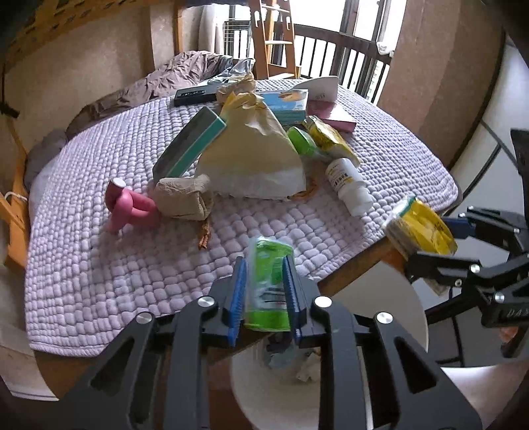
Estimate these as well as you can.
[INFO] required jaw opening for the yellow paper bag at 252,158: 8cm
